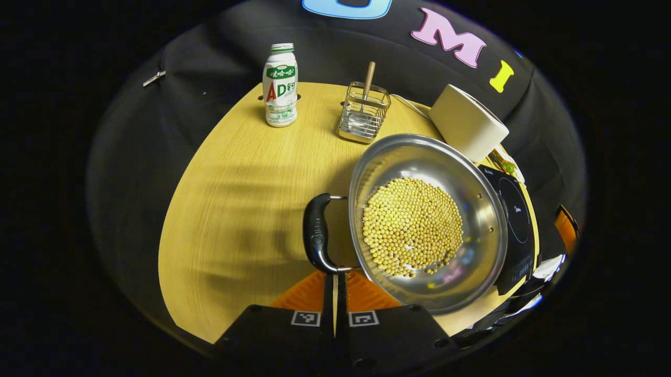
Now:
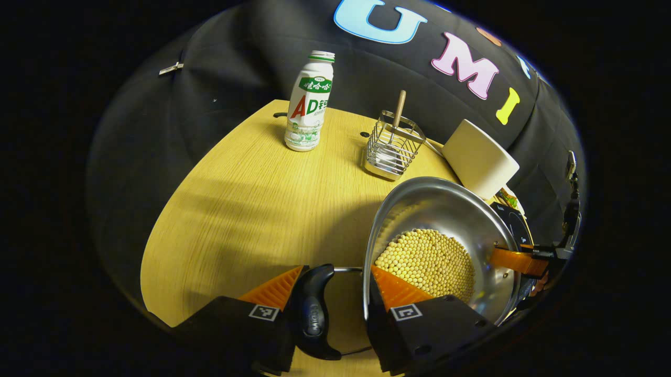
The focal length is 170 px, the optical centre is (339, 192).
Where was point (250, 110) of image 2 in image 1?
[240, 95]
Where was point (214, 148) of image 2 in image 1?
[208, 137]
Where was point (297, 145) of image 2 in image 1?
[276, 122]
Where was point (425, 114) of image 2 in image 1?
[413, 80]
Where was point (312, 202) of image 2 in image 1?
[288, 168]
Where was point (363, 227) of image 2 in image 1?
[332, 186]
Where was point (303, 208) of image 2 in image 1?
[281, 174]
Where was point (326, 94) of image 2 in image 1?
[291, 78]
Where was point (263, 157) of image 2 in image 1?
[249, 137]
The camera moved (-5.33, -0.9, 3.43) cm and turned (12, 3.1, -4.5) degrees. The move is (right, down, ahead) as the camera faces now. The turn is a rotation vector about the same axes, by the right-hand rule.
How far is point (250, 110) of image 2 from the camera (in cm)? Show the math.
In image 1: (240, 95)
Lens distortion: too large to triangulate
Depth by eye ≈ 47.5 cm
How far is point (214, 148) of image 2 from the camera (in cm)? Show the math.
In image 1: (208, 137)
Lens distortion: too large to triangulate
Depth by eye ≈ 22.1 cm
